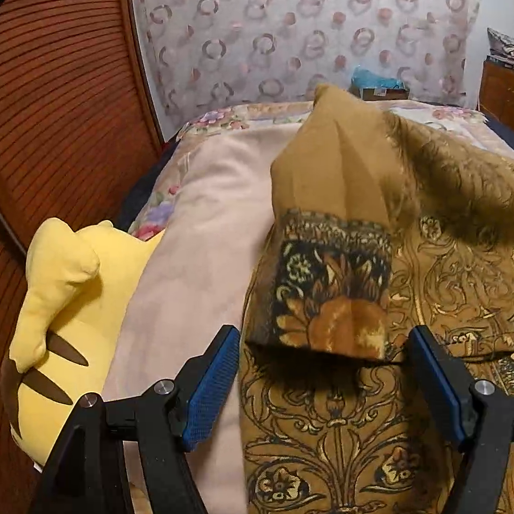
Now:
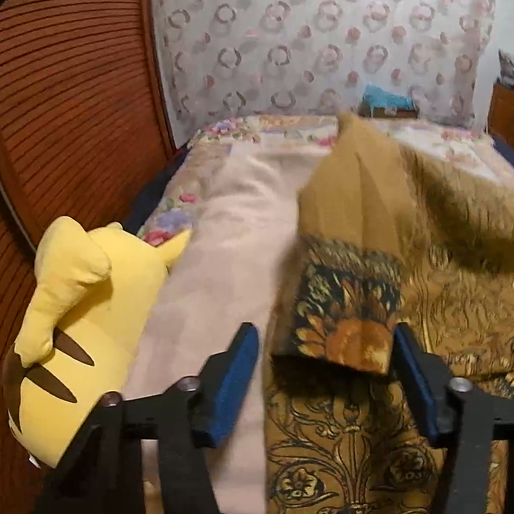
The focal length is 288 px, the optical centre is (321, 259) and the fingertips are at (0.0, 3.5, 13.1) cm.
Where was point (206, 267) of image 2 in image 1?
[182, 254]
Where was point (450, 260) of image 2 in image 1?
[443, 231]
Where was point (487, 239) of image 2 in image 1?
[483, 206]
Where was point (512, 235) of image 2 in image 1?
[509, 203]
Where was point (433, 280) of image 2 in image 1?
[424, 252]
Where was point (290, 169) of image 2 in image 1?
[269, 146]
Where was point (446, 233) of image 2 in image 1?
[437, 200]
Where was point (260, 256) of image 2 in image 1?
[236, 237]
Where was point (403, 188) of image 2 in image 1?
[387, 153]
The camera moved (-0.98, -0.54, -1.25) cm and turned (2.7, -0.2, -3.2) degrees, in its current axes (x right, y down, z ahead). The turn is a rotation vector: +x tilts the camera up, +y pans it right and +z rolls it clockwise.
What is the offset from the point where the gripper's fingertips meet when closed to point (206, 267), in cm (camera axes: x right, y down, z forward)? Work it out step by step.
Match in image 1: (182, 254)
Lens distortion: too large to triangulate
Depth by eye ≈ 15.7 cm
Right of the camera ≈ -6.7 cm
Down from the camera ≈ 0.5 cm
Offset = (right, down, depth) − fingertips = (-6.7, 0.5, 15.7) − (0.0, 3.5, 13.1) = (-6.7, -3.0, 2.6) cm
Between the fingers? no
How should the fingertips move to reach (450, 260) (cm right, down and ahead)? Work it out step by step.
Match in image 1: (443, 231)
Lens distortion: small
With the camera's turn undone = (443, 231) rotated by (-2.7, 0.2, 3.2) degrees = (445, 251)
Shift in y = 251 − 260 = -9 px, too small to triangulate
Depth by eye ≈ 16.3 cm
Right of the camera ≈ 7.8 cm
Down from the camera ≈ 0.1 cm
Offset = (right, down, depth) − fingertips = (7.8, 0.1, 16.3) − (0.0, 3.5, 13.1) = (7.8, -3.4, 3.2) cm
Between the fingers? no
